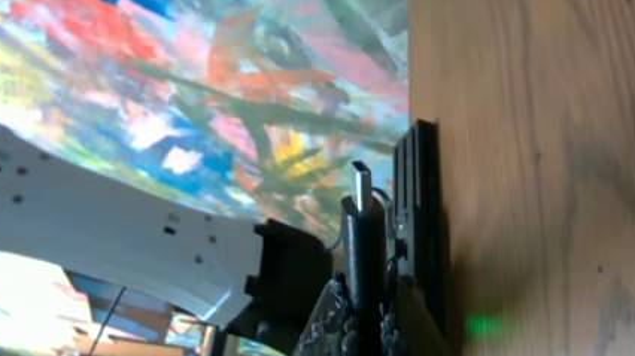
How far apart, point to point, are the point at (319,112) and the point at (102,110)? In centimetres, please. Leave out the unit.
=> 52.8
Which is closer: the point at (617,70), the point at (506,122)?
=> point at (617,70)
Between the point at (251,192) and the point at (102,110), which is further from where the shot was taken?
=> point at (251,192)
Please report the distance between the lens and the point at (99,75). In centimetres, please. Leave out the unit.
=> 108.3
